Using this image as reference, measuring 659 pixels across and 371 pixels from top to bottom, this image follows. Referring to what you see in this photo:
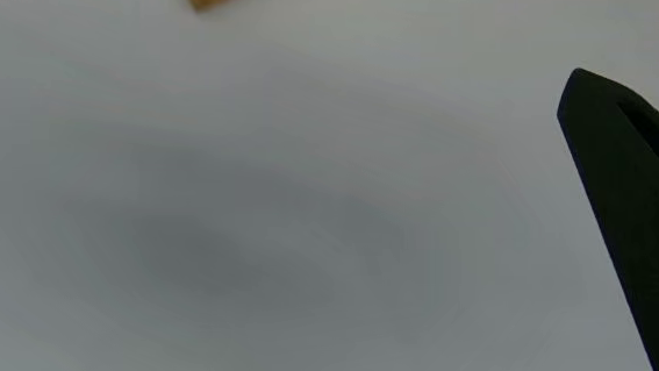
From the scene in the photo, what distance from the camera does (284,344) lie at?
0.273m

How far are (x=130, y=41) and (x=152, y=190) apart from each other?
0.166ft

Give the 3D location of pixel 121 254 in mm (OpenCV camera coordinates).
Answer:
(-72, 24, 251)

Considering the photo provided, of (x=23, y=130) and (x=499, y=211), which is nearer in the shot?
(x=23, y=130)

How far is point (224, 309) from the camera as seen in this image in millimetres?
265

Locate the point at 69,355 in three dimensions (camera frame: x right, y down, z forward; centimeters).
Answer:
(-9.1, 6.0, 25.5)

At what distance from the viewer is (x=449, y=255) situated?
0.279 metres

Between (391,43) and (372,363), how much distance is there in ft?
0.378

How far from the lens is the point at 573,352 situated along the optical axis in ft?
0.984

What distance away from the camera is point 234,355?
270 millimetres

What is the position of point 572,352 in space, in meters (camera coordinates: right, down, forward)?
(0.087, 0.061, 0.300)

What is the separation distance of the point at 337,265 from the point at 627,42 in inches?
4.95

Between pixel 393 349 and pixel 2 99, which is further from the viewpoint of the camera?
pixel 393 349

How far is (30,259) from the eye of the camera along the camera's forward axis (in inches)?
9.60

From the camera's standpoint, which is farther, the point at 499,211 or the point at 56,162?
the point at 499,211

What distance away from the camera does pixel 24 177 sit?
0.237m

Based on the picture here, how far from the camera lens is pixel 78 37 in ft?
0.760

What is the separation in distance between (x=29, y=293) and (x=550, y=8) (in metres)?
0.202

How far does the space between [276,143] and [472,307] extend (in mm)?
95

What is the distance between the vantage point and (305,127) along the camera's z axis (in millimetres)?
256

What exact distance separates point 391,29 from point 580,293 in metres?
0.121
